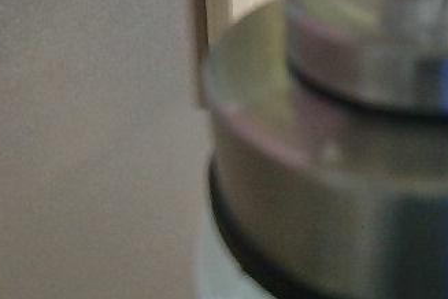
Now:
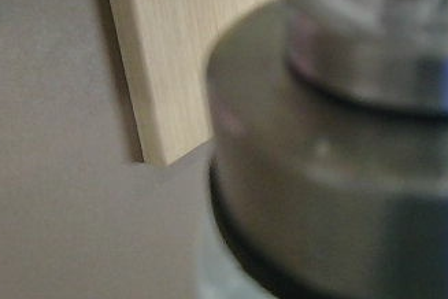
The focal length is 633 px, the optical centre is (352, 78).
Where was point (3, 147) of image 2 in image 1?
[75, 75]
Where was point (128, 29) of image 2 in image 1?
out of view
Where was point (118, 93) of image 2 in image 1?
[196, 31]
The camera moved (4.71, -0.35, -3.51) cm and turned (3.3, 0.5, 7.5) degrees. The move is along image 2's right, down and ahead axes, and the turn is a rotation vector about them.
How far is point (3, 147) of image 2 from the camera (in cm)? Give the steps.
Same point in image 1: (75, 75)
Lens distortion: small
Without the rotation = (75, 75) rotated by (-3.3, -0.5, -7.5) degrees = (72, 148)
Parallax in x = 72 - 3 = 69 px
Pixels from centre = 72 - 352 = -280 px
Depth = (focal length * move right - pixels from centre * move ahead) / parallax = (633 * 4.71 - (-280) * (-3.51)) / 69 = (2981.43 - 982.8) / 69 = 1998.63 / 69 = 29.0 cm
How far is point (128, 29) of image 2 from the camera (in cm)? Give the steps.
Same point in image 1: out of view, so can't triangulate
Depth ~ 33.6 cm
